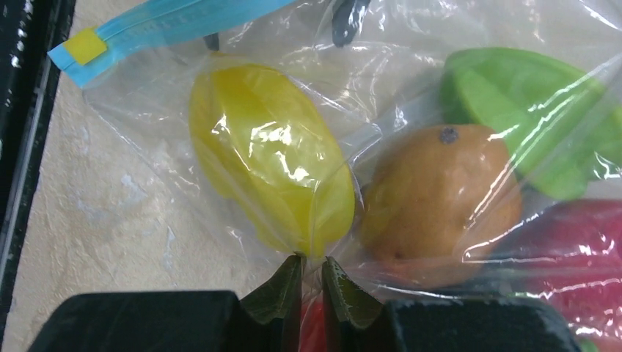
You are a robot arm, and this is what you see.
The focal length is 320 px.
how far from the bag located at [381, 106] are the gripper tips right now
Measure in m. Return JSON.
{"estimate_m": 0.088}

What's the approach distance from the fingertips to the yellow fake fruit located at [275, 168] (m)? Return JSON.
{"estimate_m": 0.006}

How far does the hand have to reach forward to get level with the green pepper located at [515, 91] (m)? Return JSON.
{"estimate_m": 0.047}

quick check: the brown fruit located at [444, 204] left or right of the tool tip
Return JSON.
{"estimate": "right"}

lateral delta fingertips to the yellow fake fruit located at [275, 168]
Measure in m. Return JSON. Count right as positive.
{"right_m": -0.013}

from the fingertips, is the blue zip strip under 0.3 metres away
Return JSON.
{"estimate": true}

Is the gripper lined up with the green pepper located at [515, 91] to within 0.05 metres? Return JSON.
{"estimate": false}

